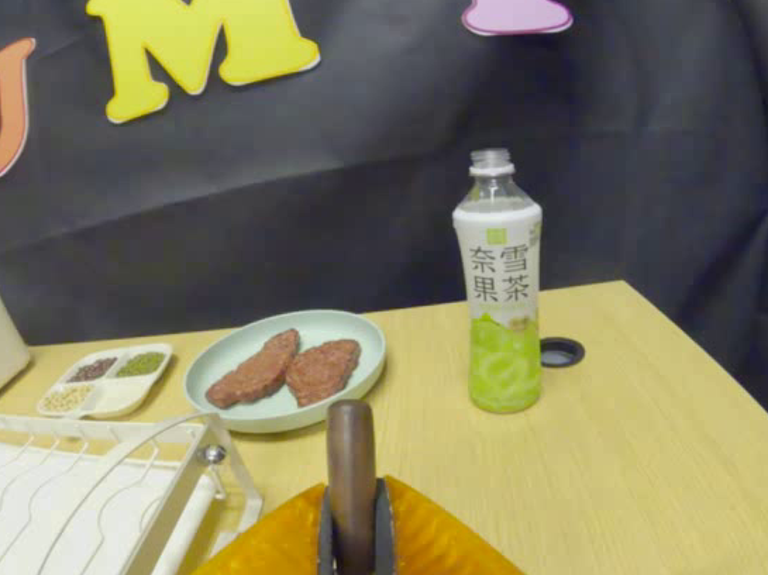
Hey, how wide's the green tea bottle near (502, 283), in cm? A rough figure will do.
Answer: Somewhere near 5 cm.
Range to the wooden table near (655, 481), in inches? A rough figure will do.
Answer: Estimated at 9 in.
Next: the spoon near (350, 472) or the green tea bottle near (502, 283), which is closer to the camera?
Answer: The spoon is the nearer one.
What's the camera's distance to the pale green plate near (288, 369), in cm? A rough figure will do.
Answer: Approximately 43 cm.
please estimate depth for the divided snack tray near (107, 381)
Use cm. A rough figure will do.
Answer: Somewhere near 46 cm.
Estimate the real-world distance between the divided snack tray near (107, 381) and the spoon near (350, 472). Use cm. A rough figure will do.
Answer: Estimated: 44 cm.
